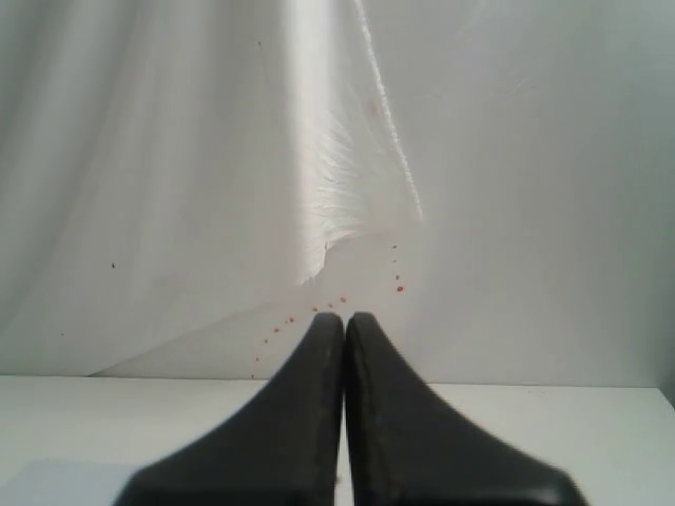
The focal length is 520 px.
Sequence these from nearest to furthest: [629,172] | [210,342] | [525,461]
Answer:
1. [525,461]
2. [629,172]
3. [210,342]

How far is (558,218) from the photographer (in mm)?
629

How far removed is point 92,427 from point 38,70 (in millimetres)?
463

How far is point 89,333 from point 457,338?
1.764ft

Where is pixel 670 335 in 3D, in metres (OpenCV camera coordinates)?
(0.415, 0.130, 0.652)

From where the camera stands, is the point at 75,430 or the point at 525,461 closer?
the point at 525,461

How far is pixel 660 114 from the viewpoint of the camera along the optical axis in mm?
576

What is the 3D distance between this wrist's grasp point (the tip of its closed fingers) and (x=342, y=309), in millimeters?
595

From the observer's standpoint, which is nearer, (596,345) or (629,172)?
(629,172)

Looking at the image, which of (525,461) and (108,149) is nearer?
(525,461)

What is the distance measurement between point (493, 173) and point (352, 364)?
0.569 meters

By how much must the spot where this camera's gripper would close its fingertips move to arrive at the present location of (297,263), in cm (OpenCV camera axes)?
(-4.9, 0.6, 51.6)

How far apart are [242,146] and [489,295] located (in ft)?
1.217

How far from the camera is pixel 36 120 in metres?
0.688

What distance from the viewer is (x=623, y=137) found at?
58.9 cm

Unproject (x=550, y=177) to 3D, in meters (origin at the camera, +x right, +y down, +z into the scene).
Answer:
(0.252, -0.063, 0.616)

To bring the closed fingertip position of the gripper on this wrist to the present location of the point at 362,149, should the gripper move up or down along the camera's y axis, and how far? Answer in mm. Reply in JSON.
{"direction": "up", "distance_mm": 134}

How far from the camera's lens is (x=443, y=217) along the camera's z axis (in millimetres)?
651

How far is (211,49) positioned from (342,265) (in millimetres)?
314

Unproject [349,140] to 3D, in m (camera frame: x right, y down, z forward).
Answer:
(0.016, -0.110, 0.635)

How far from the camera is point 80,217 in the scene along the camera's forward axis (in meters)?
0.726

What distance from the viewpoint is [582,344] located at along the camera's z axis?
2.212 ft

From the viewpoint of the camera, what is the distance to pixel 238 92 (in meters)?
0.636

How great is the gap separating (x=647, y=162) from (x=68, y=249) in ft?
2.477

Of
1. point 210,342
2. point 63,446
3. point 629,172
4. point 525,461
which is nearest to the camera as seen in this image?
point 525,461

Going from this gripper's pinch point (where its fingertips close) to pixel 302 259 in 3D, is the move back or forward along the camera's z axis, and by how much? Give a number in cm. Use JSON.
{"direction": "forward", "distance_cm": 51.2}

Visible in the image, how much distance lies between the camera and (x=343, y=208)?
25.69 inches
